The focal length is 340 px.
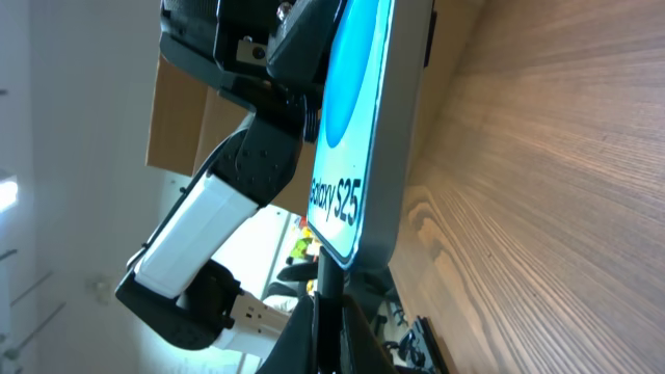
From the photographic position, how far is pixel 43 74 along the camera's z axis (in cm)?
222.6

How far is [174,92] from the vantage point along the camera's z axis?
91.4 centimetres

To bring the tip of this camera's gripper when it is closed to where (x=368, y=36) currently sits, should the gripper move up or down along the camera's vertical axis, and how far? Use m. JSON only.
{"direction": "up", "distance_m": 0.065}

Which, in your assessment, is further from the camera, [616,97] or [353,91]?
[616,97]

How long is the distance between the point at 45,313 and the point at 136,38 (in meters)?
2.265

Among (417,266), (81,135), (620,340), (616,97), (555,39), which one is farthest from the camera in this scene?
(81,135)

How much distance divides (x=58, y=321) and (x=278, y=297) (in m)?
1.803

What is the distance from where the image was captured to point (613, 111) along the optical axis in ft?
1.238

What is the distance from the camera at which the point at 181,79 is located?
898 millimetres

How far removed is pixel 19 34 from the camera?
2152 millimetres

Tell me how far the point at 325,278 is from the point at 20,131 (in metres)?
3.096

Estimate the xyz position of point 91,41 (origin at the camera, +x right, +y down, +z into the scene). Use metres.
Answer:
(-1.574, -0.962, 2.211)

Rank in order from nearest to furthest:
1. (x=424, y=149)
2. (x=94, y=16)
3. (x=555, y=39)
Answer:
(x=555, y=39), (x=424, y=149), (x=94, y=16)

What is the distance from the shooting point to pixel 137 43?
2.251 metres

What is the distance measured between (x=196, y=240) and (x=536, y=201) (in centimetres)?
42.6

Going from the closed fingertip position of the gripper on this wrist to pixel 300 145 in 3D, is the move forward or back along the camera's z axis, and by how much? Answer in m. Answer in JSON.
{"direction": "forward", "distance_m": 0.159}

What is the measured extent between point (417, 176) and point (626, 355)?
634 millimetres

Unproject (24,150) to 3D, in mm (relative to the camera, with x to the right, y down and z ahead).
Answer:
(-2133, -251, 2335)

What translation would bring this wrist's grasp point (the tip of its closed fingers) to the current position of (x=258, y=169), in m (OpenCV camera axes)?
(-0.054, -0.047, 0.163)

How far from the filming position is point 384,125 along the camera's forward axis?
5.7cm

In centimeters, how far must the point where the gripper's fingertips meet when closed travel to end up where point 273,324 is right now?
36.3

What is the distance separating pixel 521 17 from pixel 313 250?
2.095 meters

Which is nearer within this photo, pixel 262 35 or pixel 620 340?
pixel 262 35

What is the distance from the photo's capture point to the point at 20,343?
8.174 feet

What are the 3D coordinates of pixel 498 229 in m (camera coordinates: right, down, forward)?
(0.258, 0.066, 0.512)

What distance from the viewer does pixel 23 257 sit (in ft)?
8.011

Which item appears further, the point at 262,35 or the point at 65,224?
the point at 65,224
